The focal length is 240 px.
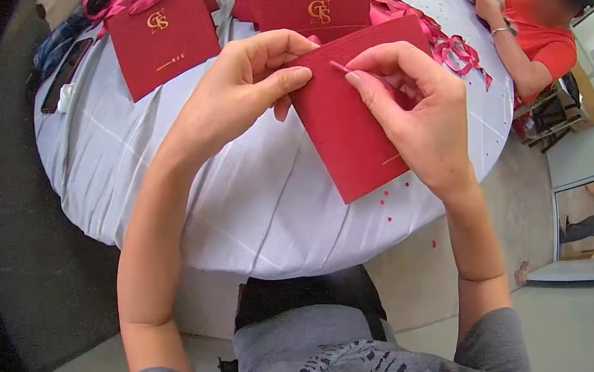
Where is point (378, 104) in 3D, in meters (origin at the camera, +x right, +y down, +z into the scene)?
(0.053, -0.054, 0.142)

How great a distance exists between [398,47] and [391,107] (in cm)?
4.1

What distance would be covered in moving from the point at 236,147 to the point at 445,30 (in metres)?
0.520

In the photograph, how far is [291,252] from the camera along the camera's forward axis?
232 millimetres

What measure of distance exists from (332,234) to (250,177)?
10.3cm

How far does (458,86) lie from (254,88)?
4.99 inches

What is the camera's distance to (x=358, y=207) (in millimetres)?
250

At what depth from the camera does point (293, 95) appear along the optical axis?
0.182 m

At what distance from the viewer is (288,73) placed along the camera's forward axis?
0.517 ft

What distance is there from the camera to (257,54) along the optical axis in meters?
0.142

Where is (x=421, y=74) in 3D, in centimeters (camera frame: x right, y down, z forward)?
(7.3, -6.8, 11.5)

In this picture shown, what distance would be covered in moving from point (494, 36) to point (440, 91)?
0.618 m

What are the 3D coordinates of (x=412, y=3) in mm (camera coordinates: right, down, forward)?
(244, -419, 364)

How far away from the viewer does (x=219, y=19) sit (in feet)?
0.948

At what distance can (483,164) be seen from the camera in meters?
0.289

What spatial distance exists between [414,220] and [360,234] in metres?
0.073

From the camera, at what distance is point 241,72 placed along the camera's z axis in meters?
0.139

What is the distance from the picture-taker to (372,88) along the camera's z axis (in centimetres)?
14.2
